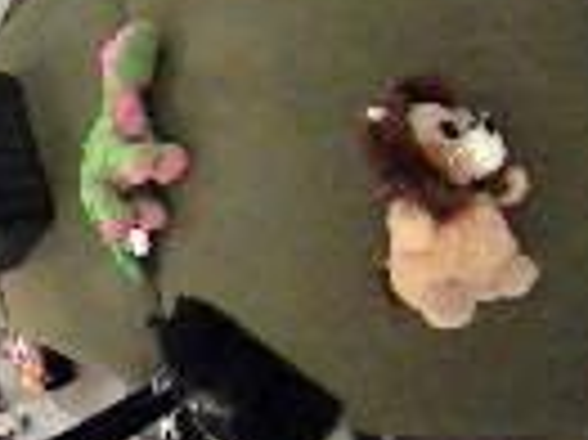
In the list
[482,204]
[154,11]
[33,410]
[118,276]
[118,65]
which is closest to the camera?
[482,204]

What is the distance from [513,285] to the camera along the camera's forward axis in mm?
191

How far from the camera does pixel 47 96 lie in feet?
1.474

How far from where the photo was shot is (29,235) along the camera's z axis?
445mm

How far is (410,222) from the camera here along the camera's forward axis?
191 mm

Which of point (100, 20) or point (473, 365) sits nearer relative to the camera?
point (473, 365)

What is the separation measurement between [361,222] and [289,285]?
0.091m

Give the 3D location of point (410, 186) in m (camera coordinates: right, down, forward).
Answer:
(0.067, -0.018, 0.193)

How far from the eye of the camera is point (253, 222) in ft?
1.080

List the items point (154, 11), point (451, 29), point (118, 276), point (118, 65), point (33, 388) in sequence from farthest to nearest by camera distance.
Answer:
point (33, 388) > point (118, 276) > point (154, 11) > point (118, 65) > point (451, 29)

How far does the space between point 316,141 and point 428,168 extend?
0.132m

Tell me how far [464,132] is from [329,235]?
0.153m

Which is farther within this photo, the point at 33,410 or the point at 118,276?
the point at 33,410

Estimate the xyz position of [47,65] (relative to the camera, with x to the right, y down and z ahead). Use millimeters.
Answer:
(-421, -265, 446)

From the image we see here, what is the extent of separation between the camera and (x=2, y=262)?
46.5cm

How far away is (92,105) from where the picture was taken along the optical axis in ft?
1.325

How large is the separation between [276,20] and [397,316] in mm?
292

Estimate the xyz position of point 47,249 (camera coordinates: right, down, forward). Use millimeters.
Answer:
(-422, 63, 491)

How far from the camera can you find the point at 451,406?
0.286 meters

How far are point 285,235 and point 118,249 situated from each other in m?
0.211

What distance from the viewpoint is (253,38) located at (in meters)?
0.304

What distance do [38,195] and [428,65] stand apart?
544mm

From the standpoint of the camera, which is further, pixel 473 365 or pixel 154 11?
pixel 154 11
